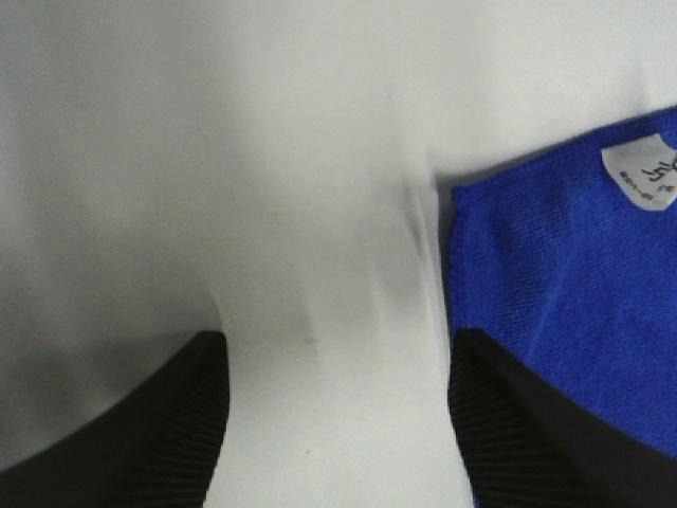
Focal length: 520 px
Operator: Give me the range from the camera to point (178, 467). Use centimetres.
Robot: 8.8
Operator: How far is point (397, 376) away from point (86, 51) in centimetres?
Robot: 11.2
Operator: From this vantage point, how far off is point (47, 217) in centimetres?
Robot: 10.7
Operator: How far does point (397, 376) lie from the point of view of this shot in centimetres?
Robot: 15.0
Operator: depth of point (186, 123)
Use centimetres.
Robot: 11.4
